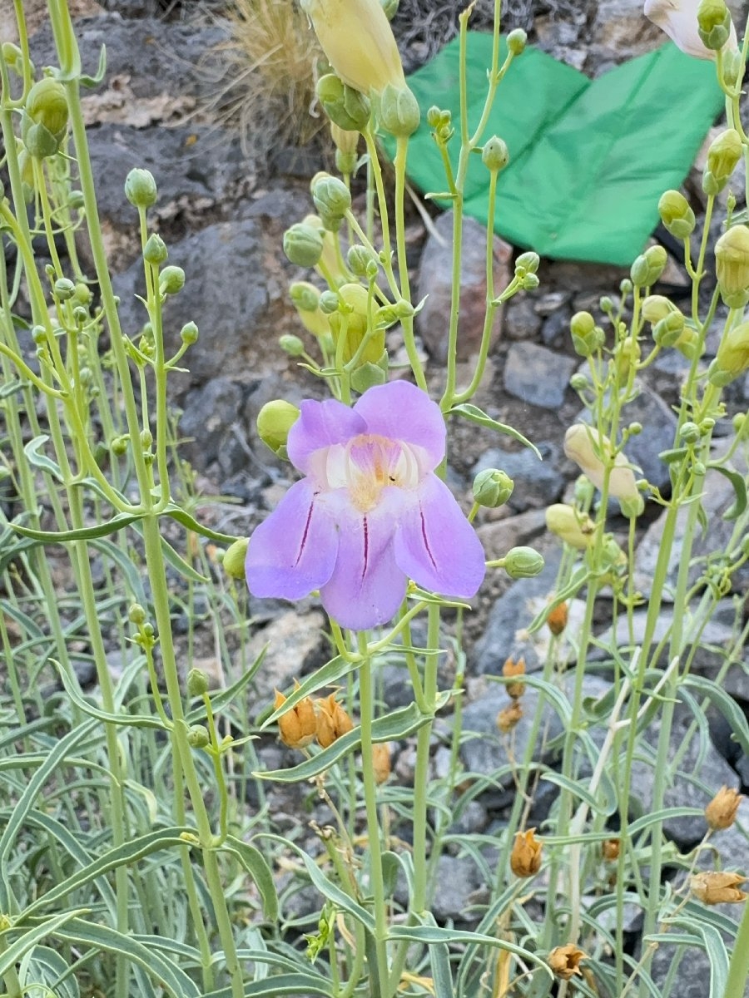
From the look of it, the purple penstemon flower at (365, 511) is 7 inches from the camera.
In this photo, of the unopened white flower at (595, 465) and the flower petal at (364, 565), the more distant one is the unopened white flower.
Taking depth into account, the purple penstemon flower at (365, 511) and the unopened white flower at (595, 465) are 3 inches apart.
